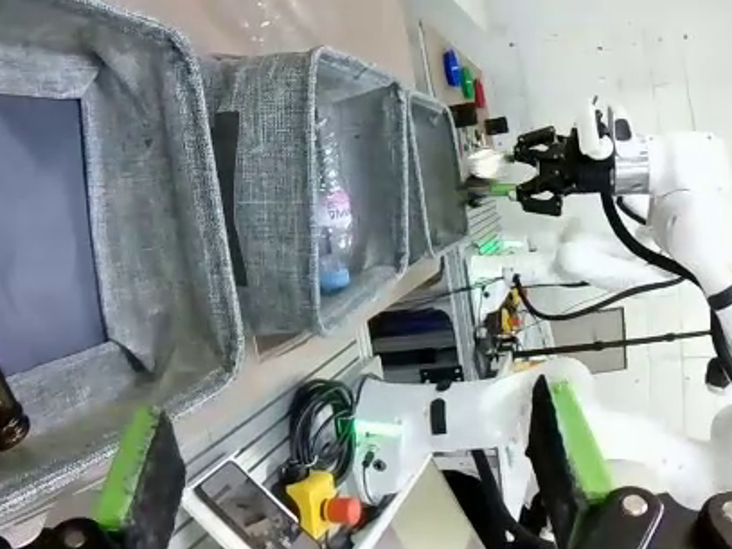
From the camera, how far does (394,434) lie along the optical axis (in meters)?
1.02

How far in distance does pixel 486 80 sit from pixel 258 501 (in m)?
3.29

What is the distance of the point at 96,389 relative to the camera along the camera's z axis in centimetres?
36.1

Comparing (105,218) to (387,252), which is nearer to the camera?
(105,218)

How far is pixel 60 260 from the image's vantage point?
1.149ft

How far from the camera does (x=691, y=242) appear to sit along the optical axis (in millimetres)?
783

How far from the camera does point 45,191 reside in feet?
1.12

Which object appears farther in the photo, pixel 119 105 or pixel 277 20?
pixel 277 20

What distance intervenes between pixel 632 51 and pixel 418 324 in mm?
1999

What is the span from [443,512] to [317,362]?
0.74m

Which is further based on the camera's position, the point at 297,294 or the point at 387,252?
the point at 387,252

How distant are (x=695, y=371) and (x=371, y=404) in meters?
3.22

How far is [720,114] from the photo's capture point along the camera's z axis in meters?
3.16

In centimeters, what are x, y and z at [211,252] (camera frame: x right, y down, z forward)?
(-9.5, -1.3, 39.4)

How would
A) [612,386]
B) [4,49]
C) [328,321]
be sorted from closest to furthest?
[4,49] < [328,321] < [612,386]

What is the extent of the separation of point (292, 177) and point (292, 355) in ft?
0.75

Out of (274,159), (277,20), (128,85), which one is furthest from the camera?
(277,20)

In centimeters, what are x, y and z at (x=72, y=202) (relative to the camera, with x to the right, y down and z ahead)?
(-17.6, -4.2, 36.2)

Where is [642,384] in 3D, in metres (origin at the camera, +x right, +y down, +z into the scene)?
(1.696, 0.681, 3.701)

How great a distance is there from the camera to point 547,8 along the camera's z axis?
10.997 ft

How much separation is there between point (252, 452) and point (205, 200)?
0.49 m

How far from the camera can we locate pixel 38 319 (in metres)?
0.33

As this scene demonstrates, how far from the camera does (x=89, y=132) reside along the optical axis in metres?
0.37
